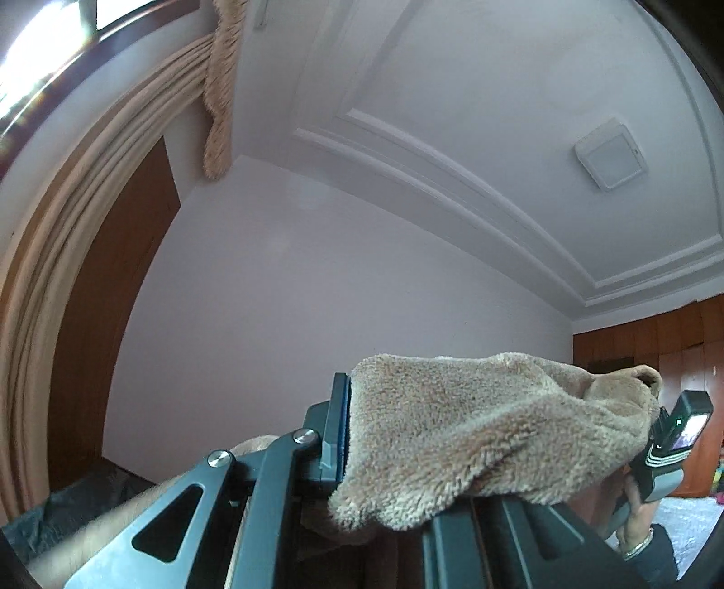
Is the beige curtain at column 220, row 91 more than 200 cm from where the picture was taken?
no
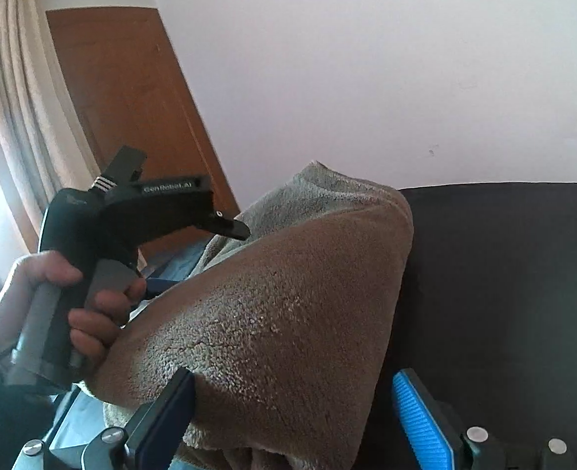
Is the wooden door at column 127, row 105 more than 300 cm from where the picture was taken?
no
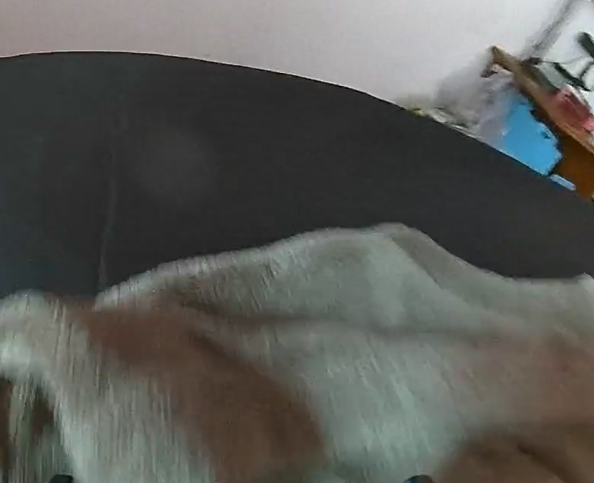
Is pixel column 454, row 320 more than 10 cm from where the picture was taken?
yes
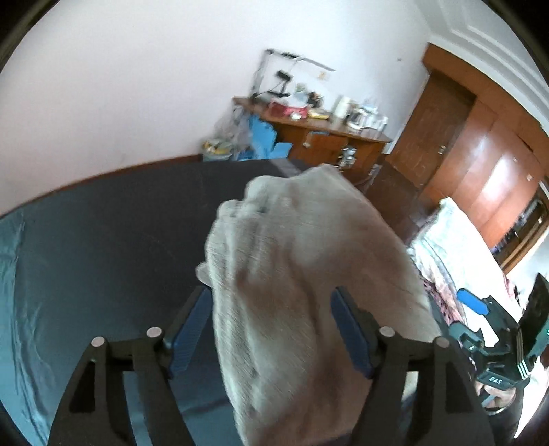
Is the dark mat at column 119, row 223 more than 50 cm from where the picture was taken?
no
